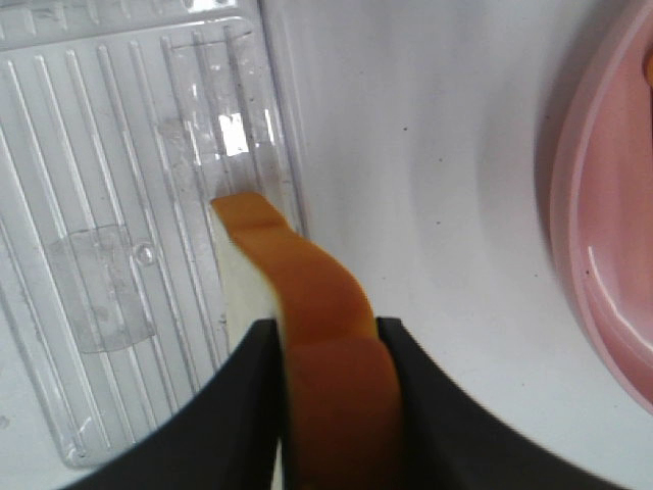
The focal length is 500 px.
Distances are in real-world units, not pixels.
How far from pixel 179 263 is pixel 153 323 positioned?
0.03 m

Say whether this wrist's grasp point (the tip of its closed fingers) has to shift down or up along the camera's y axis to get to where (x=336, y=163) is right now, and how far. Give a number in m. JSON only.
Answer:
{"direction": "up", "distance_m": 0.054}

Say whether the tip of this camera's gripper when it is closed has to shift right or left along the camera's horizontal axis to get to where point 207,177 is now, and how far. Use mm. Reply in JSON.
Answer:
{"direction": "left", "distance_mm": 44}

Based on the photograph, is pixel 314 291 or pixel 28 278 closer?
pixel 314 291

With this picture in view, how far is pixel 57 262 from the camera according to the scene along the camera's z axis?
19.7 centimetres

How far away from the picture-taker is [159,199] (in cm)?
19.2

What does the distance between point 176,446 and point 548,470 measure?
48mm

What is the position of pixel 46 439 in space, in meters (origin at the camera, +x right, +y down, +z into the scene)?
(-0.119, 0.093, 0.217)

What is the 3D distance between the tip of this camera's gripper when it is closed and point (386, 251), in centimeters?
8.9

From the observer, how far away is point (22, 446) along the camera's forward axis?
21.7 cm

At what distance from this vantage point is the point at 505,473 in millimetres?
61

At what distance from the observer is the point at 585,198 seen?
0.20 meters

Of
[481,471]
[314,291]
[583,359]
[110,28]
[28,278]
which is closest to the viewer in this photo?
[481,471]

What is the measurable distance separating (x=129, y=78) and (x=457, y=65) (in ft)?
0.39

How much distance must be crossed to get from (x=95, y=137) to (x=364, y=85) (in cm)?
10.0

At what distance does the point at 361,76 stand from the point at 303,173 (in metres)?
0.04

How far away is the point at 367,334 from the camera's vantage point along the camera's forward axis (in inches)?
3.85

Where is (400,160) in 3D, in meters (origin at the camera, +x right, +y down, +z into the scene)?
(0.029, -0.024, 0.194)

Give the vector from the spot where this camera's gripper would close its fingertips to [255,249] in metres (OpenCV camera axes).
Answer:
(-0.018, -0.024, 0.013)

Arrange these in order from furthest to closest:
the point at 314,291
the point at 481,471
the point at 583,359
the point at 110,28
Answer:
the point at 583,359 > the point at 110,28 > the point at 314,291 > the point at 481,471

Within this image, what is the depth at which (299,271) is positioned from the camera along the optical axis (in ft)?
0.38

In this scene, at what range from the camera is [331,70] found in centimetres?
18.4

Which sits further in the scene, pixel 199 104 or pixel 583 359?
pixel 583 359

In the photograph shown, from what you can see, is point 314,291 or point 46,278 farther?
point 46,278

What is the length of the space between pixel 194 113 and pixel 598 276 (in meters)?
0.17

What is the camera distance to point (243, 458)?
0.223 ft

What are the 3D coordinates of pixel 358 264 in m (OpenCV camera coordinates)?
(0.014, 0.017, 0.205)
